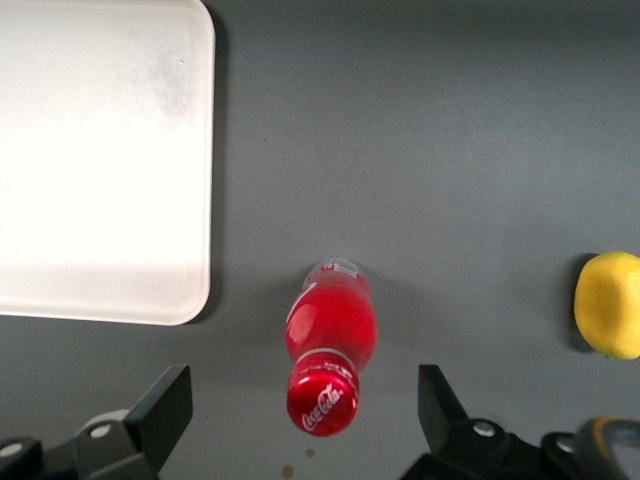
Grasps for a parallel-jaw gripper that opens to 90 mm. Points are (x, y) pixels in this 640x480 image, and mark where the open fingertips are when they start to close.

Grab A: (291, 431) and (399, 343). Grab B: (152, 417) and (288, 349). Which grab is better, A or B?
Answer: A

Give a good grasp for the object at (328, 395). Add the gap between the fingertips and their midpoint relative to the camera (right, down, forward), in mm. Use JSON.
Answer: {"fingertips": [[268, 349], [380, 357]], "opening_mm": 50, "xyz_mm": [0, 51, 172]}

